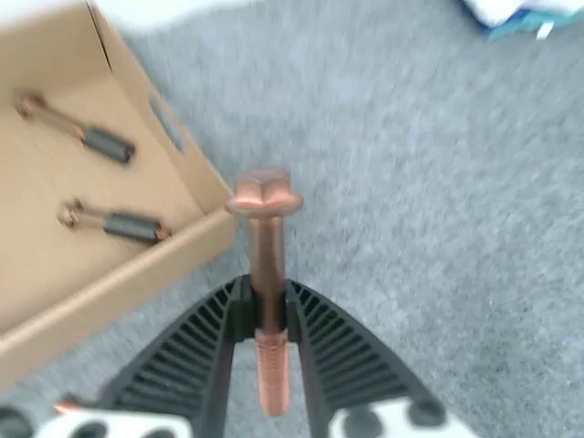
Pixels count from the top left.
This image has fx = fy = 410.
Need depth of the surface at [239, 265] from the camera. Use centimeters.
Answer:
30.2cm
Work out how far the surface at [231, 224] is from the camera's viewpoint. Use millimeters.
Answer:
256mm
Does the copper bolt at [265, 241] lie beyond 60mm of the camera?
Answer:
yep
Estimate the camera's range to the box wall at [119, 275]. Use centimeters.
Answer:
22.0cm
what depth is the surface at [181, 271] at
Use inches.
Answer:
10.9in
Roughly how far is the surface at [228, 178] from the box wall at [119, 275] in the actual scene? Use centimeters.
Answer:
13.0cm
